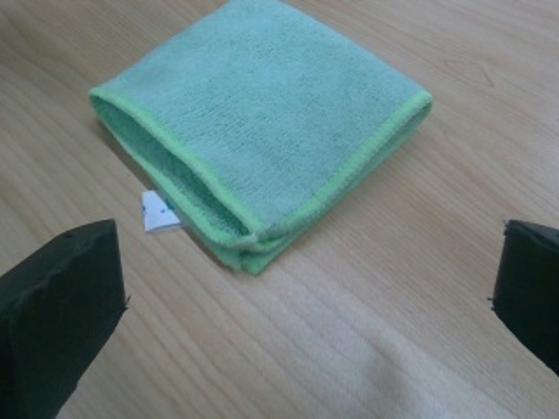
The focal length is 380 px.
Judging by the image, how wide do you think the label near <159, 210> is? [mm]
13 mm

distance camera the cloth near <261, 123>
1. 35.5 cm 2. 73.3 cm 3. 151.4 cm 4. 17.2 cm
4. 17.2 cm

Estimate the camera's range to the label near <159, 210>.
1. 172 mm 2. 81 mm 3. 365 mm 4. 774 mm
1. 172 mm

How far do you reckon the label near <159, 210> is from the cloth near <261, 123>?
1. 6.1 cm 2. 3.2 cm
1. 6.1 cm

